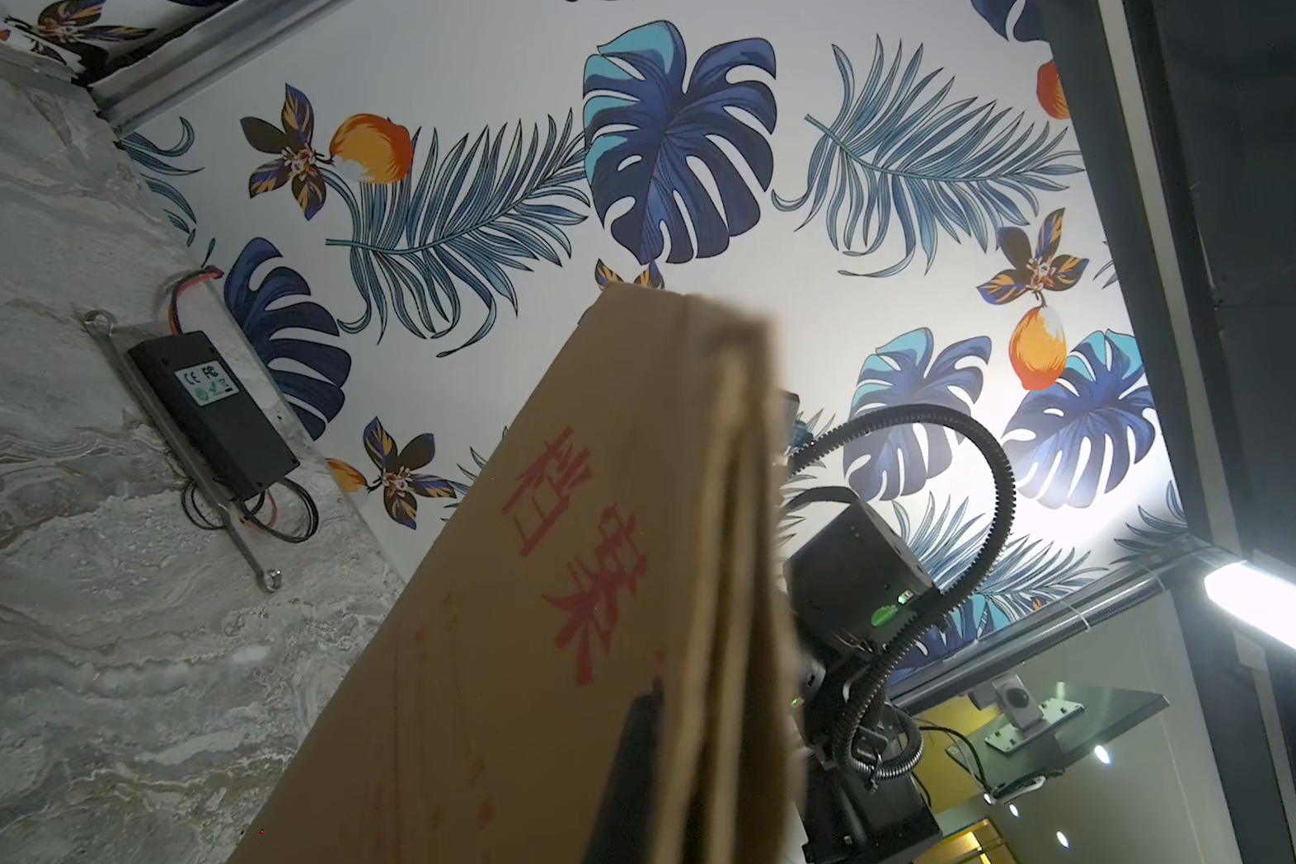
<question>Width of the small black adapter box greater than 0.03 meters? Write 1 for yes and 0 for no.</question>
<answer>1</answer>
<question>How far into the scene is the small black adapter box, counting from the camera? (Unit: m) Leave out the unit.</question>
<answer>0.469</answer>
